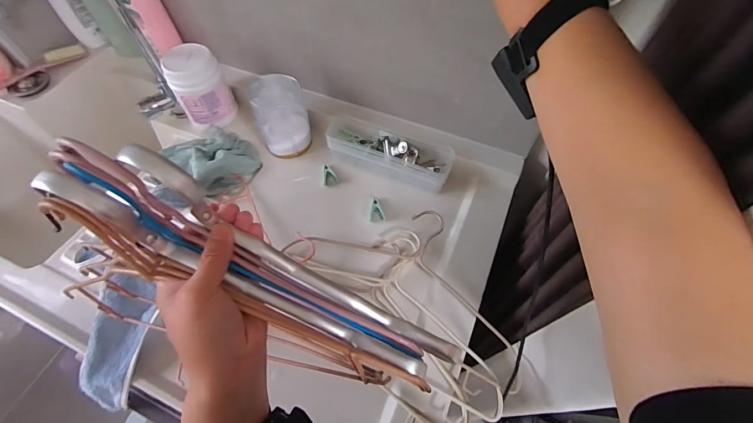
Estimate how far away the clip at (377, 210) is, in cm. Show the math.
Edges: (376, 197), (376, 222)
Physical size ≈ 4.9 cm
Apparent size = 222 − 197 = 25 px
Focal length ≈ 360 px
Distance = focal length × physical size ÷ apparent size = 360 × 4.9 ÷ 25 = 70.6 cm
